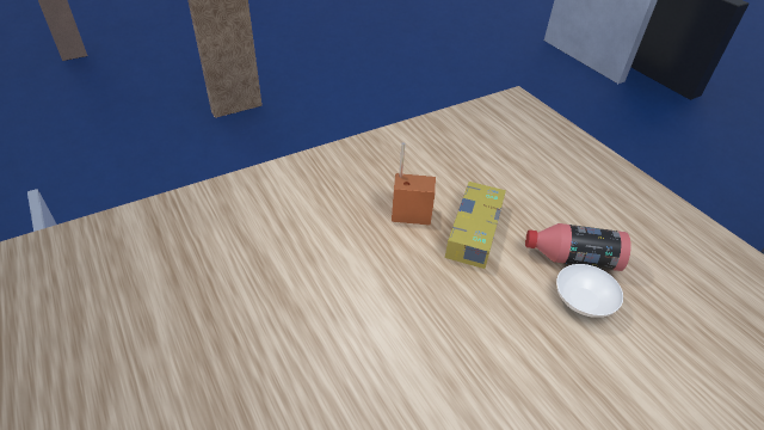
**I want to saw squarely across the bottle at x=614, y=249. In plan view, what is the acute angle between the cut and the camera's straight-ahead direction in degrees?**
9 deg

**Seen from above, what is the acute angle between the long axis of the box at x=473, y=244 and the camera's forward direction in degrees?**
17 deg

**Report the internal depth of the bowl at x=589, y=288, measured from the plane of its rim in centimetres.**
2.6 centimetres

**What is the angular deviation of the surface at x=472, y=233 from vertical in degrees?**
90 deg

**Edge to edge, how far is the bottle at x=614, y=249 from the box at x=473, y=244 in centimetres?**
5.1 centimetres

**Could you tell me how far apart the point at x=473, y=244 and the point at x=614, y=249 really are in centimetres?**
22.1 centimetres

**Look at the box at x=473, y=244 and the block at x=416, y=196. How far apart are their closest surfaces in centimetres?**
4.3 centimetres

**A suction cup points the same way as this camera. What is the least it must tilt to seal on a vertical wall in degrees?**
43 deg

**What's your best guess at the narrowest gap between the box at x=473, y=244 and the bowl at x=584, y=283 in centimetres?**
11.0 centimetres

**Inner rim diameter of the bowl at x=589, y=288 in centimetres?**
9.7 centimetres

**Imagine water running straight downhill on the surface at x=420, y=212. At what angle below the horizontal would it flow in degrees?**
90 deg

